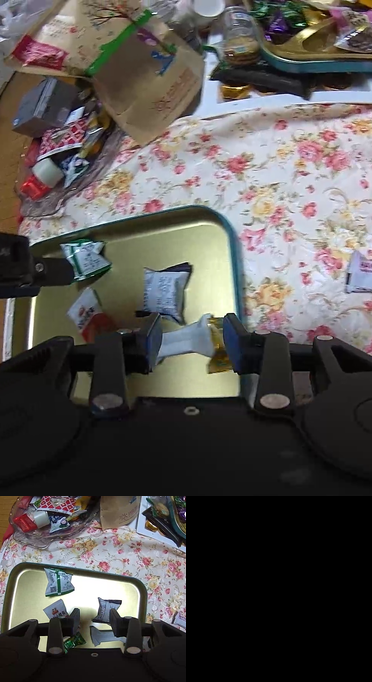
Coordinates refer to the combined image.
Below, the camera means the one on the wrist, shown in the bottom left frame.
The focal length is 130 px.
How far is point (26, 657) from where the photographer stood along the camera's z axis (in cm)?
5.3

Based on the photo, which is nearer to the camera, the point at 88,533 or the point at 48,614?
the point at 48,614

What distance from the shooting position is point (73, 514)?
10.49 inches

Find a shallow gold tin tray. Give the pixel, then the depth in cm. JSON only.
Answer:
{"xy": [76, 569], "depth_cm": 27.0}

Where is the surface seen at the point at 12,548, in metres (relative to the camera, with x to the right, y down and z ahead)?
(-0.200, -0.097, 0.275)

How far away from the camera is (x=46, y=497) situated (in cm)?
25.0

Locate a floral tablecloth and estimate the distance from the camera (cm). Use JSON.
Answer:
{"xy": [129, 557], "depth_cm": 30.1}

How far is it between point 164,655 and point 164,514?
351 millimetres

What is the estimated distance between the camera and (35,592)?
27.6 cm

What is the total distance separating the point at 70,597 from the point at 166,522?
31.7 cm

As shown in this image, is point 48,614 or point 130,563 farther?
point 130,563

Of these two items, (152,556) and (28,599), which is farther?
(152,556)

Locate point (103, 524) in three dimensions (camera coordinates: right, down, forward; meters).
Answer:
(0.024, -0.150, 0.282)

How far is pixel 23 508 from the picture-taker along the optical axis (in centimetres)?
28.9

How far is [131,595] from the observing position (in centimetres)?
28.7

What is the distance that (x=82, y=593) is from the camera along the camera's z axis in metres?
0.283

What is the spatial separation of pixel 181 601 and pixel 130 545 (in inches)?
7.90

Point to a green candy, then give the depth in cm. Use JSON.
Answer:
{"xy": [74, 642], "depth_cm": 25.7}

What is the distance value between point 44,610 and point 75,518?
0.741ft

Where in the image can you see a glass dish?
(36, 535)

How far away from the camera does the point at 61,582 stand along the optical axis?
256mm
